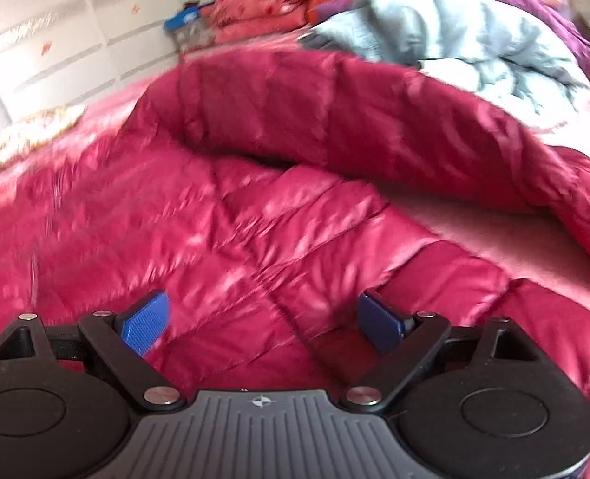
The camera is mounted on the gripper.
What distance separates the jacket at column 285, row 215 from the camera?
(A) 37.3 cm
(B) 24.1 cm
(B)
What distance separates point column 129, row 57 from the camera?
(A) 109.3 cm
(B) 202.1 cm
(B)
What distance separates point column 296, row 248 from the camera?
(A) 22.2 cm
(B) 10.2 cm
(A)
What distance separates point column 166, row 145 from the camera?
(A) 41.4 cm
(B) 24.6 cm
(C) 14.6 cm
(D) 8.7 cm
(A)
What distance separates point column 272, row 5 from the camera?
(A) 73.3 cm
(B) 116.3 cm
(B)
